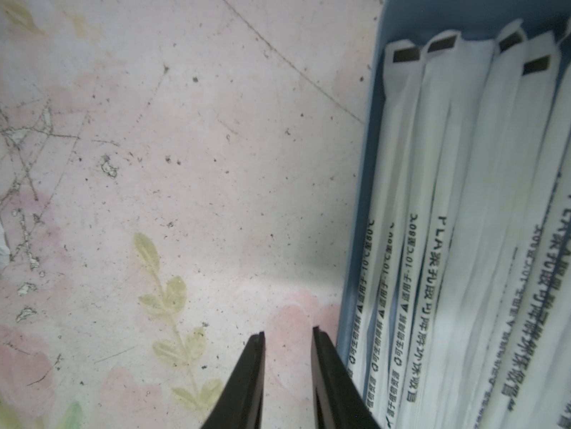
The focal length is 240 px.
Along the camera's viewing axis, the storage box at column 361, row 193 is 11.5 cm out.
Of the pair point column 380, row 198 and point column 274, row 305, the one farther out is point column 274, row 305.
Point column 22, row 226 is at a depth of 15.7 cm.
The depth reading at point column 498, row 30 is 9.6 cm.
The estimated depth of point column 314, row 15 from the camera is 11.1 cm.
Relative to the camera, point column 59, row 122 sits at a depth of 14.0 cm.
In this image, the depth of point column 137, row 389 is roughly 16.7 cm.
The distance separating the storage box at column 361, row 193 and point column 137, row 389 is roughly 19.2 cm.
